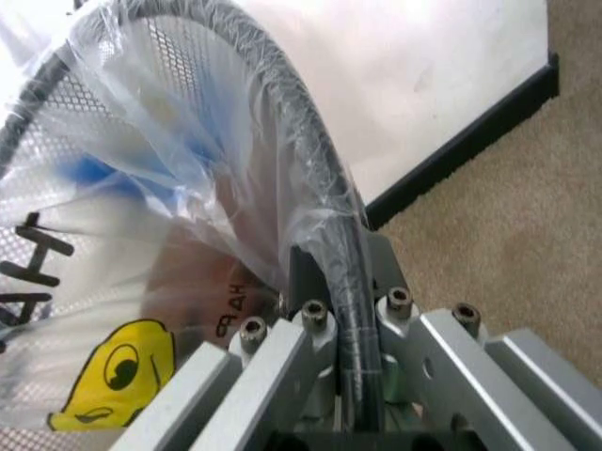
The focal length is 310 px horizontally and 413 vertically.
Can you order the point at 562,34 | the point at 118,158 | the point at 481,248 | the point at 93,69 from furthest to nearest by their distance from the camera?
the point at 562,34, the point at 481,248, the point at 118,158, the point at 93,69

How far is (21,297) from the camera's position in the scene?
0.176m

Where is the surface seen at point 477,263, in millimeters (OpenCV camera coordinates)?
(260, 38, 443)

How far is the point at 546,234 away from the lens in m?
0.408

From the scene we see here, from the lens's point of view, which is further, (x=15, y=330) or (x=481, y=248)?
(x=481, y=248)

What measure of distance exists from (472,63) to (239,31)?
0.437 meters

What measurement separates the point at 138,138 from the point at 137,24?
0.047 metres

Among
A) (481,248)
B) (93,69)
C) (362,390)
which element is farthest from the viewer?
(481,248)

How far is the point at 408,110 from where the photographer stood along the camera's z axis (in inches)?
17.77

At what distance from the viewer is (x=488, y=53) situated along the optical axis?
430 millimetres

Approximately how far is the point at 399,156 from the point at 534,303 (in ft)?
0.772

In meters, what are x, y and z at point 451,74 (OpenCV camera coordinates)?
(0.219, -0.166, 0.436)

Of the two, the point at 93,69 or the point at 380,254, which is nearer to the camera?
the point at 380,254

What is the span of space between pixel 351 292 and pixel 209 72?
0.312ft

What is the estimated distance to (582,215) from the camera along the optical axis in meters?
0.394

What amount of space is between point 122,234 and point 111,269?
19 mm

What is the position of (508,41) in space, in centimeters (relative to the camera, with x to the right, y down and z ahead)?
(29.5, -19.8, 42.7)

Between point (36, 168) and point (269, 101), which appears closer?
point (269, 101)

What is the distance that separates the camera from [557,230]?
15.87 inches

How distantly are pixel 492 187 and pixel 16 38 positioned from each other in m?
0.620

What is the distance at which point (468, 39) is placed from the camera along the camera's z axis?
1.359ft

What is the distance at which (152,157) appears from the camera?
17.0 centimetres

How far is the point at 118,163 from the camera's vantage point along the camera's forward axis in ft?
0.564
